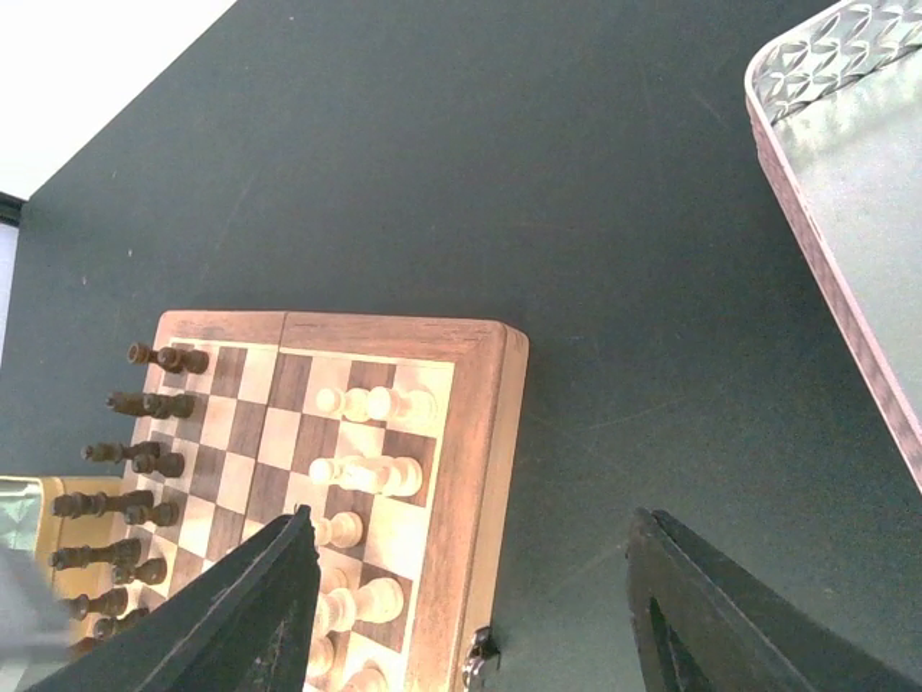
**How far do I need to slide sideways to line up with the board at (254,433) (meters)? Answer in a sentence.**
The left/right displacement of the board at (254,433) relative to the tool tip is 0.119 m to the left.

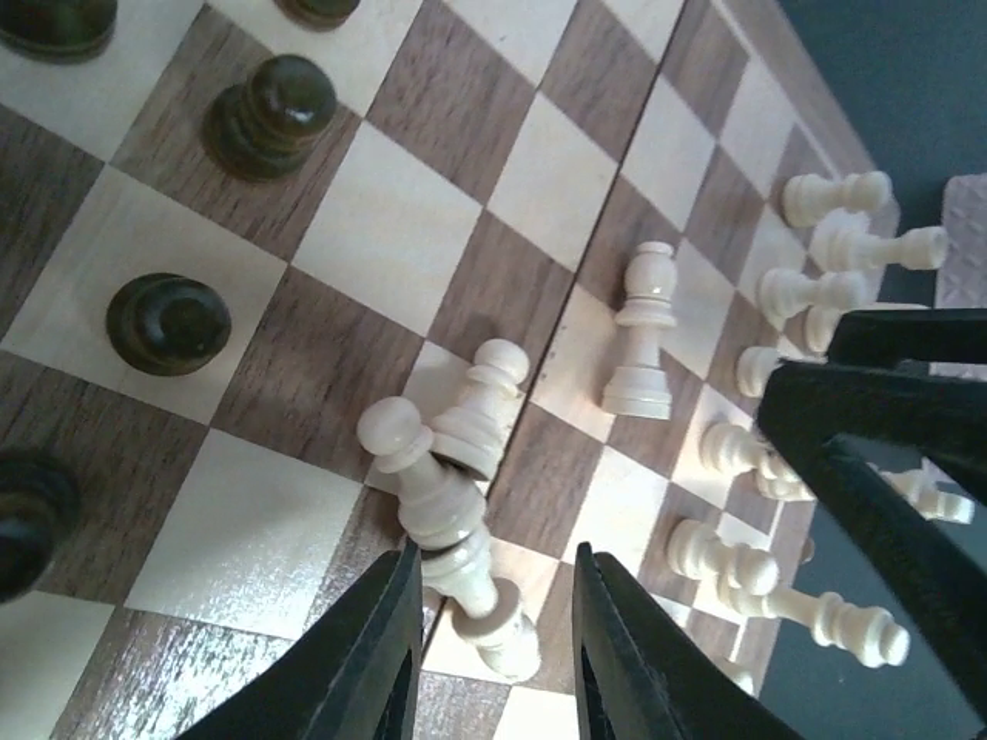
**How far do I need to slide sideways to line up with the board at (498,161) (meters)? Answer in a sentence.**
The left/right displacement of the board at (498,161) relative to the tool tip is 0.001 m to the left.

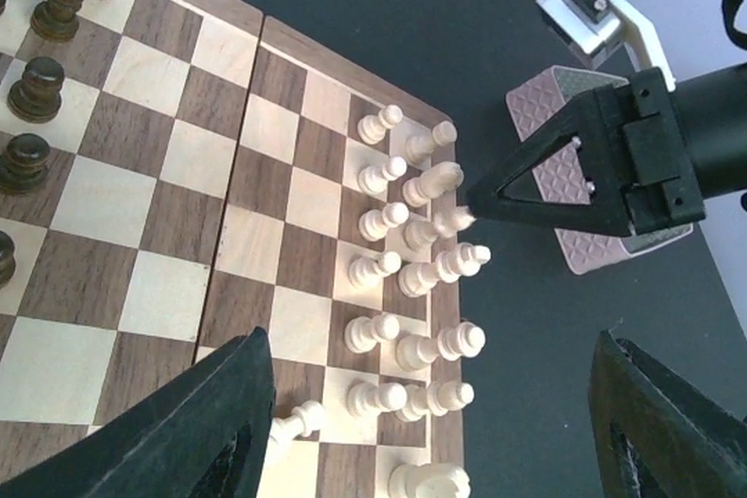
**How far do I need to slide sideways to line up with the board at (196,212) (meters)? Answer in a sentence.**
The left/right displacement of the board at (196,212) relative to the tool tip is 0.100 m to the left.

